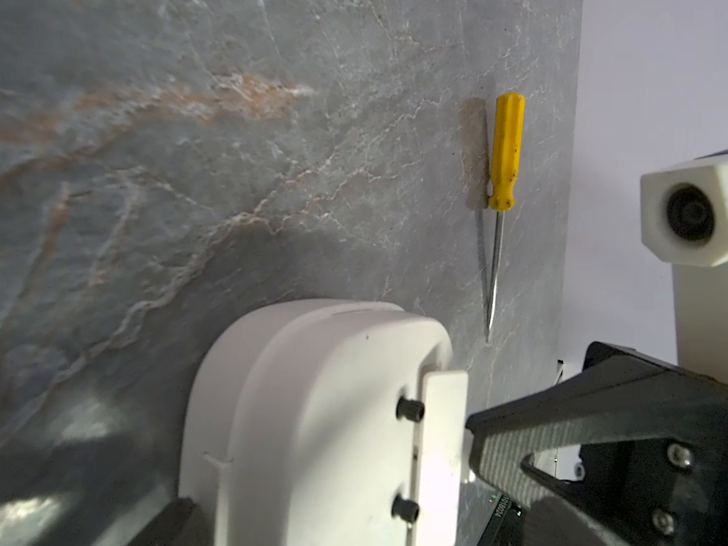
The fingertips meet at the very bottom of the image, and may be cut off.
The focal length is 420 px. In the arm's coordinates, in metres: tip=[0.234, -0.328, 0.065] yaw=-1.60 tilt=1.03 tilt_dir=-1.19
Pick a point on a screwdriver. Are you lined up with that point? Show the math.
Screwdriver: pixel (510, 104)
Going straight down, the gripper lands at: (333, 508)
Error right in the picture: about 0.202 m
Error up in the picture: about 0.130 m
Picture right, in the arm's axes = (cos(yaw), sin(yaw)) = (cos(-1.60), sin(-1.60)) = (-0.029, -1.000)
Picture up, in the arm's axes = (-sin(yaw), cos(yaw)) = (1.000, -0.029)
Move = error right * picture right + error up * picture up = 0.202 * (-0.029, -1.000) + 0.130 * (1.000, -0.029) = (0.124, -0.206) m
Target = tip + move = (0.234, -0.328) + (0.124, -0.206) = (0.358, -0.534) m
Distance to move = sqrt(0.124^2 + (-0.206)^2) = 0.240 m
Lined up (within 0.02 m)? 0.240 >= 0.02, so no
